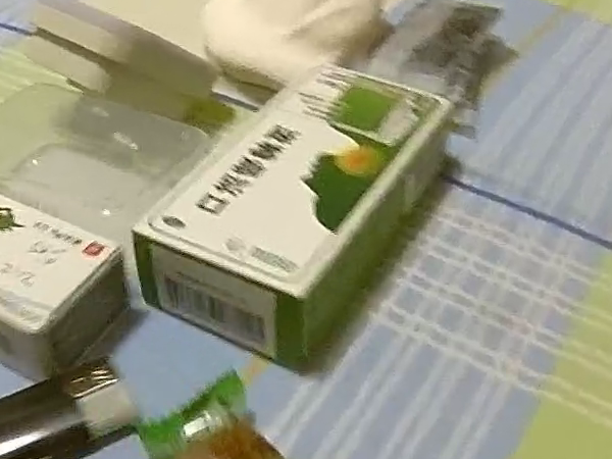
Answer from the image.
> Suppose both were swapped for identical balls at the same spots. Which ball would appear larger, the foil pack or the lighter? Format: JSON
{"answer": "the lighter"}
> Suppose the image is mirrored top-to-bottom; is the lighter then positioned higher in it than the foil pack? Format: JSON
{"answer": "yes"}
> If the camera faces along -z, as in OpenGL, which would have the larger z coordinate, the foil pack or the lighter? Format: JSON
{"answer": "the lighter"}
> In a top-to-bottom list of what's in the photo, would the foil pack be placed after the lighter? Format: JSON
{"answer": "no"}
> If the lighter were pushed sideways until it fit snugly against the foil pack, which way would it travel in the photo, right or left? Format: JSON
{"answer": "right"}
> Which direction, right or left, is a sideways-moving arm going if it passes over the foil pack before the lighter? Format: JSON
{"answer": "left"}
